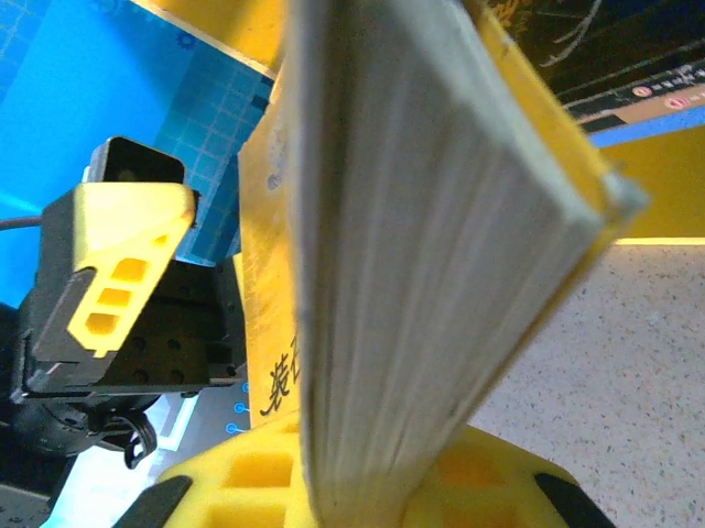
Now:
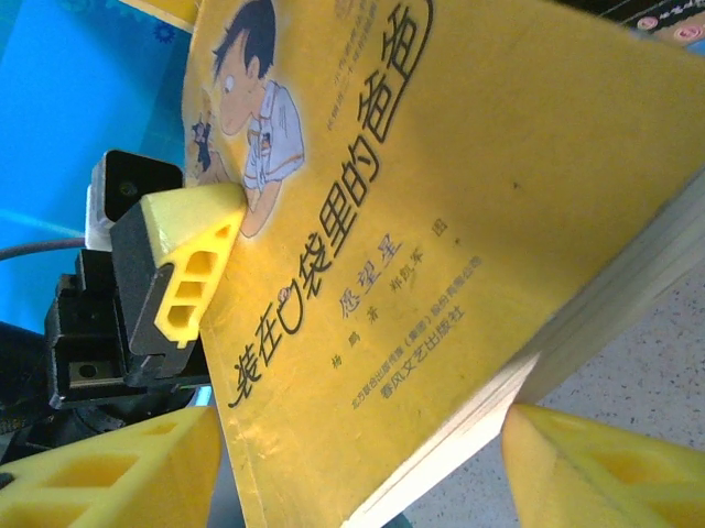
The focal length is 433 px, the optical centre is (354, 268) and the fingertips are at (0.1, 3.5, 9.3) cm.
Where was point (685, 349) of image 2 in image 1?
[662, 384]
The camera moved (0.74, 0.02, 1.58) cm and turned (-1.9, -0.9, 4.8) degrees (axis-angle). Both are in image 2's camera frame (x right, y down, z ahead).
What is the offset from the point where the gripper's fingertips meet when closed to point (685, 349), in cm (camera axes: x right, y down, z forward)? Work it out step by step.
In image 1: (662, 384)
Lens distortion: small
Without the rotation = (662, 384) rotated by (1.9, 0.9, -4.8) degrees = (678, 344)
Shift in x = 678 − 685 = -7 px, too small to triangulate
Depth by eye ≈ 26.0 cm
Right of the camera ≈ 20.2 cm
Down from the camera ≈ 4.9 cm
From the fingertips = (right, down, depth) − fingertips = (20.2, 4.9, 26.0) − (0.1, 3.5, 9.3) = (20.1, 1.4, 16.7) cm
Would closing now pinch that exact spot? no
